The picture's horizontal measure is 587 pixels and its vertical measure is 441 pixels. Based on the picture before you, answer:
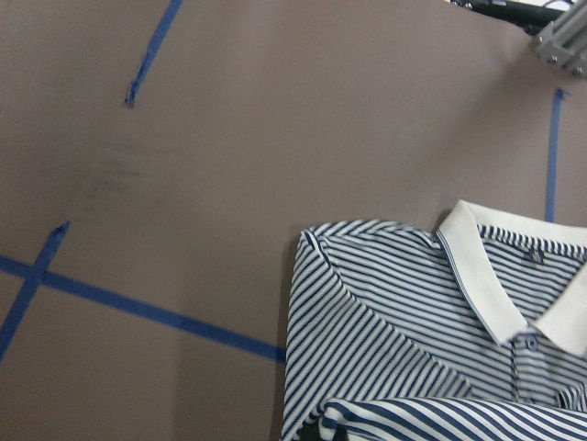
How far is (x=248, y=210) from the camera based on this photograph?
34.0 cm

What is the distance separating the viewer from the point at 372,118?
39.5cm

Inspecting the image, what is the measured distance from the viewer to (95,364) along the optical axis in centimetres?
28.2

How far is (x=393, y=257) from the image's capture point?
0.350 meters

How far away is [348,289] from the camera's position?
0.332 m

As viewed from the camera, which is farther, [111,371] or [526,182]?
[526,182]

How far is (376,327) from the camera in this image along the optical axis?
325 mm

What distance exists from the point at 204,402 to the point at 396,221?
208 mm

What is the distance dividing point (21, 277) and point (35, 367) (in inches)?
2.42

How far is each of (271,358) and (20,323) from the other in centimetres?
17.0

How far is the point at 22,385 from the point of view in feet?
0.884

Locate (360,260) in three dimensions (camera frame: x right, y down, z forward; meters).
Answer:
(0.054, 0.030, 0.344)

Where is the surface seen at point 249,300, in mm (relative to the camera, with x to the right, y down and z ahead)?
(-33, 58, 318)

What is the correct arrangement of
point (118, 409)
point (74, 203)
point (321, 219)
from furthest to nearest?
point (321, 219)
point (74, 203)
point (118, 409)

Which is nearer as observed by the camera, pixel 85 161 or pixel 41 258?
pixel 41 258

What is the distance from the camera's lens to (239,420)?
0.952ft

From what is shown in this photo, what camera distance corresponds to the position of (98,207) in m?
0.315

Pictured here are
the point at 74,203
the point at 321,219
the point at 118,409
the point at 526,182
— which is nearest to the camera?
the point at 118,409

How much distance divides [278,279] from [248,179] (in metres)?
0.086

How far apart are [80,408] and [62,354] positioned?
37mm

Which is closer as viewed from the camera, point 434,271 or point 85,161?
point 85,161

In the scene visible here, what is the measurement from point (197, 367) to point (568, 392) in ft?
0.977

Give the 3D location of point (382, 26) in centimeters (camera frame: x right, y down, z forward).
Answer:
(9.1, -20.0, 43.4)
